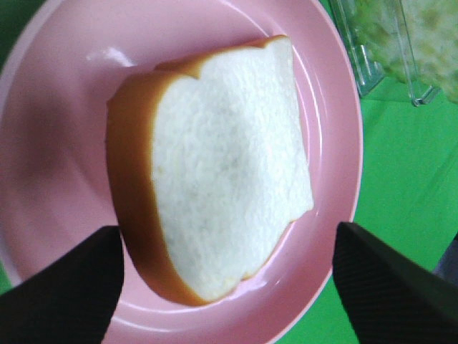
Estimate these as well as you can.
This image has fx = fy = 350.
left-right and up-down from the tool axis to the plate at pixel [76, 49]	left: 2.3 inches and up: 2.4 inches
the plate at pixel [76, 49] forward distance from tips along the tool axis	1.9 inches
